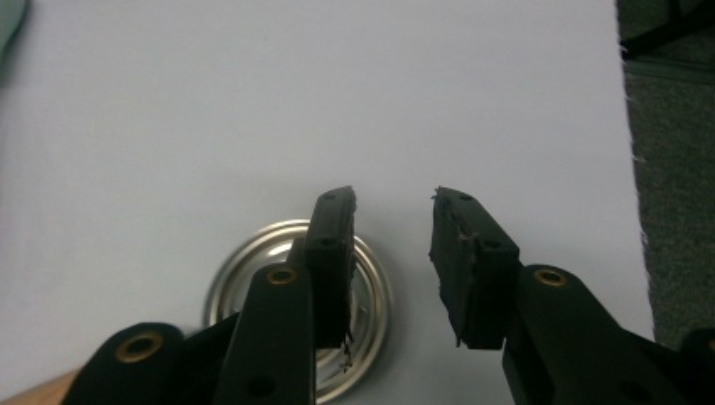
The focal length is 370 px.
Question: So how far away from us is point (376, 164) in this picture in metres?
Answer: ~0.196 meters.

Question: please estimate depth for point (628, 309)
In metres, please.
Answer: ~0.156 meters.

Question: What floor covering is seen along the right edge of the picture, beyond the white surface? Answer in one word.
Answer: Carpet

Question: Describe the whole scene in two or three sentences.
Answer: Two black gripper jaws reach in from the bottom of the view over a white surface with a frayed right edge. A round, shiny metal object lies partly hidden beneath the left jaw, with a bit of a wood-coloured item at the bottom left and a pale green item at the top left. Dark grey carpet is visible along the right side.

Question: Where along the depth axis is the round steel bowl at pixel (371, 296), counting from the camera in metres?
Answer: ~0.151 meters.

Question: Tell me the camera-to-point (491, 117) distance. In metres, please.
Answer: ~0.209 meters.

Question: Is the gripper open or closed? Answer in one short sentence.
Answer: The gripper is open.

